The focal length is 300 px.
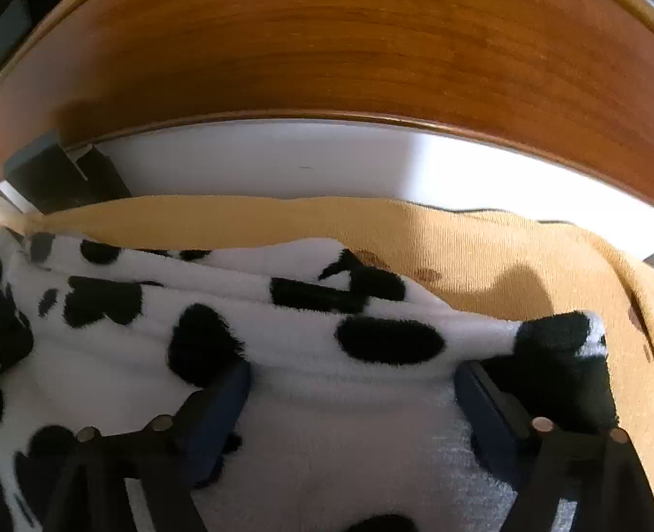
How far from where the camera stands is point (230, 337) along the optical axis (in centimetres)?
11.1

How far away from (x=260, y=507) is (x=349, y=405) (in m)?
0.054

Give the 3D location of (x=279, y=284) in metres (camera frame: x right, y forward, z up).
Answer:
(-0.019, 0.114, -0.007)

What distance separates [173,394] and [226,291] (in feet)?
0.171

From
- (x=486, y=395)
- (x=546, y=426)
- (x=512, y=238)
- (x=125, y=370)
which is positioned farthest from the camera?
(x=512, y=238)

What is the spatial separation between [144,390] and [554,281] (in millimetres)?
232

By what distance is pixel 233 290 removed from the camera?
11.8 cm

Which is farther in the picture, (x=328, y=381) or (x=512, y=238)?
(x=512, y=238)

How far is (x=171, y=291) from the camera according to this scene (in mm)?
118

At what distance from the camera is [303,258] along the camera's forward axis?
0.428 ft

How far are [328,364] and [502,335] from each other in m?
0.067

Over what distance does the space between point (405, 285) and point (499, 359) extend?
0.161ft

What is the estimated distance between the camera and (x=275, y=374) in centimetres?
11.0

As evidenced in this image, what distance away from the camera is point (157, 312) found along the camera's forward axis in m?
0.116

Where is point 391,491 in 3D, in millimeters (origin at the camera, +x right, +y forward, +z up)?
(21, 80, -80)

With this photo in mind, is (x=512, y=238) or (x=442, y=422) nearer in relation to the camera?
(x=442, y=422)

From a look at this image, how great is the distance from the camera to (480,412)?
81 mm

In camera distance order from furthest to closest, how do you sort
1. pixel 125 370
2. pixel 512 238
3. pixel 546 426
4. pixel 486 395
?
pixel 512 238, pixel 125 370, pixel 486 395, pixel 546 426

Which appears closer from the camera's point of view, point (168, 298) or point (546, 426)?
point (546, 426)

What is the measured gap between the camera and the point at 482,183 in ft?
0.596

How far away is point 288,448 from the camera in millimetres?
95

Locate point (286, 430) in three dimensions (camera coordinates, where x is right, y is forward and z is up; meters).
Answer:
(-0.017, 0.100, -0.063)

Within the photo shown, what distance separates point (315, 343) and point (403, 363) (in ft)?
0.110
